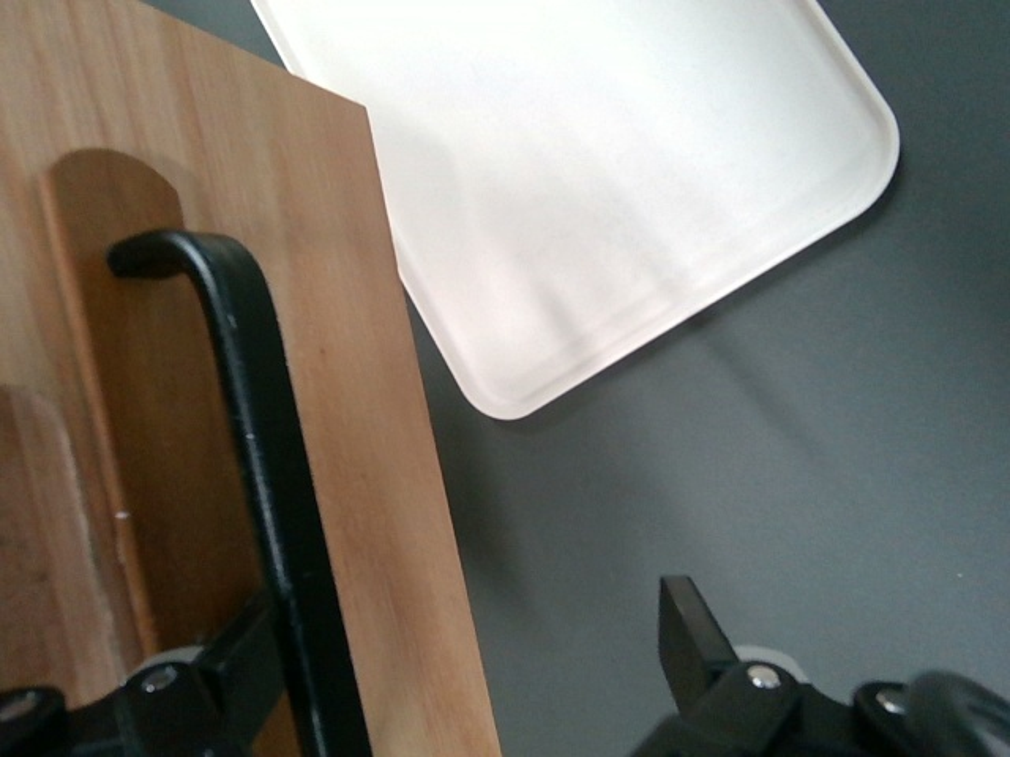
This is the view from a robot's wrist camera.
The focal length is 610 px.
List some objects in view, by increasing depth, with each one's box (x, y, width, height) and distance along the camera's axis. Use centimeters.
- wooden box with handle: [0, 0, 500, 757]; 11.8 cm
- white plastic tray: [252, 0, 646, 418]; 35.1 cm

